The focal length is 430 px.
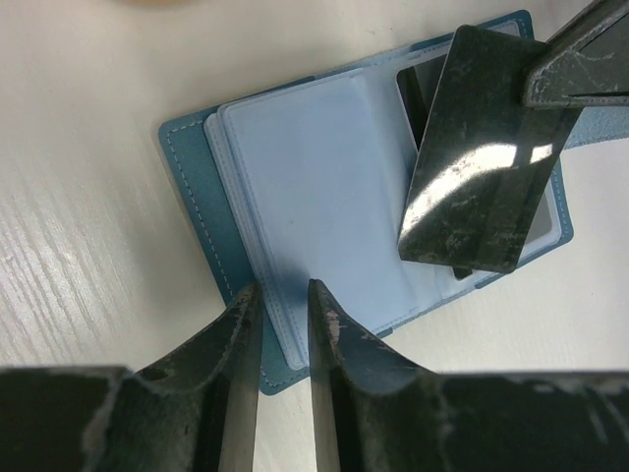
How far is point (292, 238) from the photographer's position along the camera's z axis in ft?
0.48

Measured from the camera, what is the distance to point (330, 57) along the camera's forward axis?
0.16 m

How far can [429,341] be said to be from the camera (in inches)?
7.32

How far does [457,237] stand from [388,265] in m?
0.03

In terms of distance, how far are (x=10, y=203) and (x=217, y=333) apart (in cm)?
8.4

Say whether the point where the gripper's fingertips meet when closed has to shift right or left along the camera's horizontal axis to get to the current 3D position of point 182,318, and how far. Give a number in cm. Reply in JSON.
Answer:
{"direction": "left", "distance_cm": 3.6}

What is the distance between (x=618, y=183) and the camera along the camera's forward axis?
0.716ft

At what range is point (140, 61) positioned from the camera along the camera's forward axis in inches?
5.26

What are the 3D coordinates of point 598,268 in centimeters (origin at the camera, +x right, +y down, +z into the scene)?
(14.1, 1.7, 21.9)

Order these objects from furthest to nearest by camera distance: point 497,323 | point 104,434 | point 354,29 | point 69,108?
point 497,323 → point 354,29 → point 69,108 → point 104,434

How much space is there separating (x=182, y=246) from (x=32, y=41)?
0.251 feet

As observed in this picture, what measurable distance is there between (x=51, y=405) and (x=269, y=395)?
0.14 metres

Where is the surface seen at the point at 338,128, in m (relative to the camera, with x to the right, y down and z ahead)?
(0.008, -0.038, 0.149)

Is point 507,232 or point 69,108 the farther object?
point 507,232

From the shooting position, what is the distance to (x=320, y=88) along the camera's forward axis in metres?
0.14

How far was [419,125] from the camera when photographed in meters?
0.16

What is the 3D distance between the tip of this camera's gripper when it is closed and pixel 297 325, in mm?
14

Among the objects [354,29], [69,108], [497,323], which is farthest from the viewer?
[497,323]

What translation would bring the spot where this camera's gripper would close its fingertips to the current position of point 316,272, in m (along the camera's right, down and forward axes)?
(0.011, -0.006, 0.004)

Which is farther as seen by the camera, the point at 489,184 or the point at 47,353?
the point at 489,184

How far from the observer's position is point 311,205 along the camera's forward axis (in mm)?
149

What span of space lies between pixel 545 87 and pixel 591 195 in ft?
0.29

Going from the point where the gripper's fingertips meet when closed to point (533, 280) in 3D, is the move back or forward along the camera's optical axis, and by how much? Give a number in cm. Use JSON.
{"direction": "forward", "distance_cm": 5.5}

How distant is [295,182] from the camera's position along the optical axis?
0.14 m

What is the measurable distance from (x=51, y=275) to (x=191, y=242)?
0.04 metres

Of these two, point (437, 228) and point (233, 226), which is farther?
point (437, 228)

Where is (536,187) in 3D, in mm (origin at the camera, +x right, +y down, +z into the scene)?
(83, -18, 163)
